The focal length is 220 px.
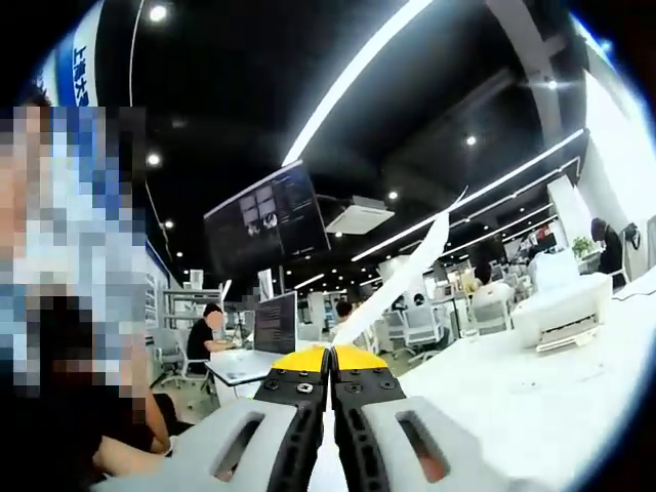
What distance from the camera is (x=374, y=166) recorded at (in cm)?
284.9

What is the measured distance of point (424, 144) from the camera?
2.45 metres

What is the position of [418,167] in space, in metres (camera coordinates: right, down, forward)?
(1.355, -1.228, 2.901)

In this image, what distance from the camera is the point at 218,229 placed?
0.89m

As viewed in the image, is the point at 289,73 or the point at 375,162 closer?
the point at 289,73

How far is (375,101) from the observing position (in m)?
1.85

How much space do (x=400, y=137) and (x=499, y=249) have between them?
2.06 meters

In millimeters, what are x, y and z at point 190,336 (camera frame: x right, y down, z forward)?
(-1549, 982, 1904)

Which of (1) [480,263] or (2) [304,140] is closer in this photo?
(2) [304,140]

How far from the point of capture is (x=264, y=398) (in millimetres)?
63

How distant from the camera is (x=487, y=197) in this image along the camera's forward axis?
3853 millimetres

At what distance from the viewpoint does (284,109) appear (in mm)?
1817

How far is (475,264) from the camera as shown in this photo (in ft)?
7.81

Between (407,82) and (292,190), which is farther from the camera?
(407,82)

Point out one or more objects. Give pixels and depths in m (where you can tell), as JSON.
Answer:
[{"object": "hanging monitor", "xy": [269, 220], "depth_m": 0.793}, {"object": "white table", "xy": [532, 400]}, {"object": "white printer", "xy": [562, 308]}, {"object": "papers", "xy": [405, 275]}]

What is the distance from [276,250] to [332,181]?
249.2cm

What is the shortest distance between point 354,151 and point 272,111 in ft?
3.80

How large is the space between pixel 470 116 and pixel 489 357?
2.78 meters
